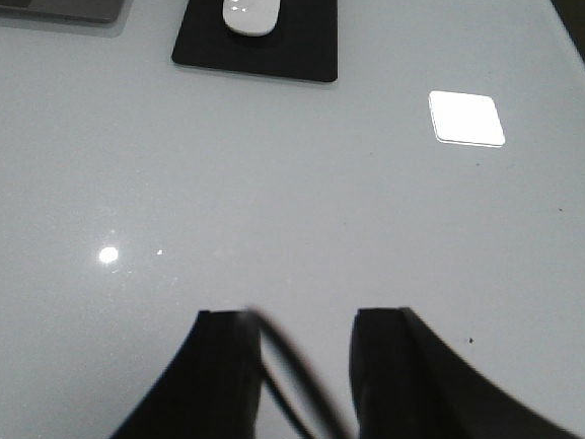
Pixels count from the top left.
depth from camera for the surface at (350, 414)
a. 3.3 inches b. 1.7 inches c. 6.4 inches d. 12.4 inches
Answer:
d.
distance camera the surface at (566, 368)
a. 13.8 inches b. 4.7 inches c. 8.0 inches d. 23.6 inches
Answer:
a.
Work out which of the surface at (149, 215) and the surface at (456, 170) is closer to the camera.
a. the surface at (149, 215) b. the surface at (456, 170)
Answer:
a.
Estimate how far from the lens the surface at (520, 211) is.
a. 25.2 inches b. 16.9 inches
Answer:
b.
How far is the surface at (397, 225) from where the picture was taken?
a. 1.9 inches b. 15.9 inches c. 3.9 inches d. 7.9 inches
Answer:
b.
Estimate the distance between the camera and the surface at (340, 212).
a. 16.0 inches b. 4.9 inches c. 28.8 inches d. 8.9 inches
Answer:
a.
What's the length of the vector from the surface at (350, 414) to the surface at (566, 368)?
a. 9.7 inches b. 6.3 inches
Answer:
b.
